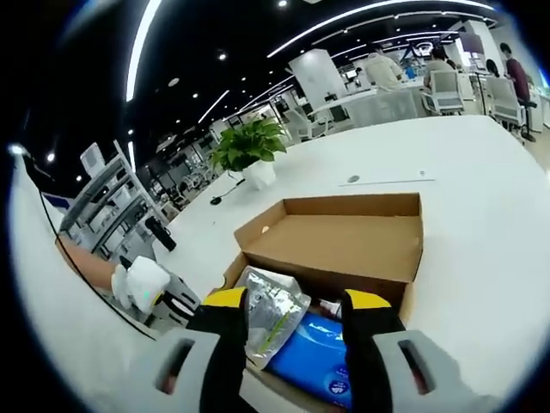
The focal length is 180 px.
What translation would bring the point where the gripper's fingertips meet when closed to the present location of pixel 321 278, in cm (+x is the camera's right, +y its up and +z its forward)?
(3.4, -3.5, 10.0)

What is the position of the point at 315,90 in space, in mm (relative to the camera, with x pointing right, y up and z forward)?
(828, 3563, 4511)

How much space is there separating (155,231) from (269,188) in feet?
2.15

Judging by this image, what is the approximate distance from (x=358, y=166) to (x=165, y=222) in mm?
2164

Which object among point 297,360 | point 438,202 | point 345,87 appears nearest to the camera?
point 297,360

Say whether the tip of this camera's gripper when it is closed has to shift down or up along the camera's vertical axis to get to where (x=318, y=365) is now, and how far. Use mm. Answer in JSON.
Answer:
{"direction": "down", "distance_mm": 110}

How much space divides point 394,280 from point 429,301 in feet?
0.35

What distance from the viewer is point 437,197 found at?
29.6cm

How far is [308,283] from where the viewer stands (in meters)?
0.26

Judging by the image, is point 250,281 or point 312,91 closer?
point 250,281

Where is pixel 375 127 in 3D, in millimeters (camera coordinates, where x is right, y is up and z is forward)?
(470, 442, 816)

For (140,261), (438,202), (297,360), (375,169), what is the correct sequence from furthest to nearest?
1. (375,169)
2. (438,202)
3. (140,261)
4. (297,360)

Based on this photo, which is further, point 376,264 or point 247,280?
point 247,280

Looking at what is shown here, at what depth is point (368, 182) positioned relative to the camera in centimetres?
47.1

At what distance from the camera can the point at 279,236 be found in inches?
13.40

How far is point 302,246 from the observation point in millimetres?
282

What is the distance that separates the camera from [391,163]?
0.48m

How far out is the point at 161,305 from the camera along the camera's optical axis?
204 mm

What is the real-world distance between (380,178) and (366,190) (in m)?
0.06

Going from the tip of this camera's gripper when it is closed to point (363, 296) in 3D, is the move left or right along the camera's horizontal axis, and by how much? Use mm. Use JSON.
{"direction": "right", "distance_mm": 32}

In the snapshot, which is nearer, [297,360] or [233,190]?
[297,360]

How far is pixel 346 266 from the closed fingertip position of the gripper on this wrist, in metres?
0.10

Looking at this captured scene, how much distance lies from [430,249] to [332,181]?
0.39 meters

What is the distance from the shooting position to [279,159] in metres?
1.13

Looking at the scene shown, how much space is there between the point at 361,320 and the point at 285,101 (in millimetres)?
6049

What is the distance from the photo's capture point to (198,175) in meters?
5.01

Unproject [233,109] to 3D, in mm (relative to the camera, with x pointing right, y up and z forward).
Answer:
(-1726, 3181, 4908)
